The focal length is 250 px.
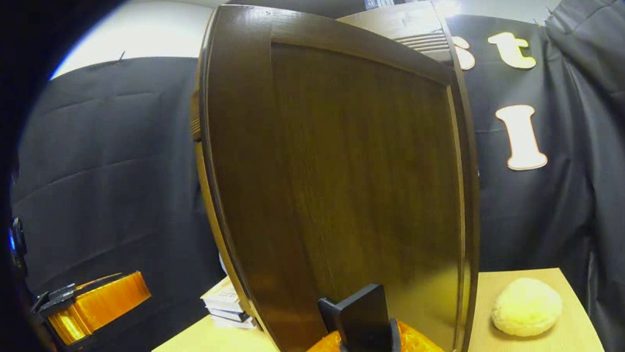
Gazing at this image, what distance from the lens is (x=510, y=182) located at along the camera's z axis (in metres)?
0.361

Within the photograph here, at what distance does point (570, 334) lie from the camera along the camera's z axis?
0.089m

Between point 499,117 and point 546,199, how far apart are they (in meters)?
0.209

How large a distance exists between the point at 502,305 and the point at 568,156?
385 mm

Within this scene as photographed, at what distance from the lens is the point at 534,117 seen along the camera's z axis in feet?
1.081

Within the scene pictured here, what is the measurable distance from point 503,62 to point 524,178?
0.293 metres

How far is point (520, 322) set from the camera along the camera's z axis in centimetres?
12.8

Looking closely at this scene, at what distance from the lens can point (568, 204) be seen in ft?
0.923

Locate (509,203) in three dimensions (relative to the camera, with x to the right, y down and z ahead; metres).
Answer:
(0.370, 0.044, 0.360)

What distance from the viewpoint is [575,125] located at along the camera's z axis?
269 mm

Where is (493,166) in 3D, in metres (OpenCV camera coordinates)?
(0.338, -0.036, 0.381)

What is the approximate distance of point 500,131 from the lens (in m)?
0.373

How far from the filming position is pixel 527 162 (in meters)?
0.340

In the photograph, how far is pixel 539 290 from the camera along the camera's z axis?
0.140 meters

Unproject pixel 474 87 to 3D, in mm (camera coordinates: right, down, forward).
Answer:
(308, -229, 402)
